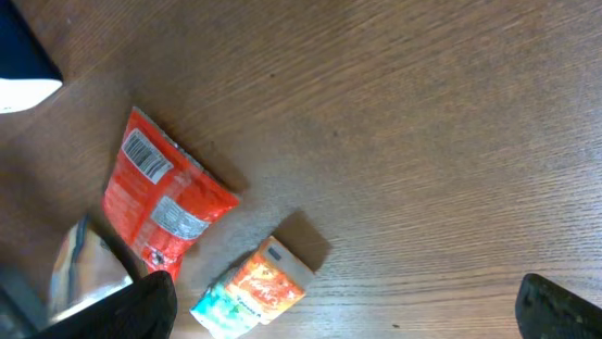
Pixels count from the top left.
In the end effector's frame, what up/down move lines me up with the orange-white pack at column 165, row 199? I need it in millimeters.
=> down by 74
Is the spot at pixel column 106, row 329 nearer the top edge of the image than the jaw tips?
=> no
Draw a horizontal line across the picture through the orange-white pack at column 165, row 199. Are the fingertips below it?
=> yes
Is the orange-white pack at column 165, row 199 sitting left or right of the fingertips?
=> left
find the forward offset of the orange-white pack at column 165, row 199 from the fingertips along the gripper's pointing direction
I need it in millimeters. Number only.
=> 171
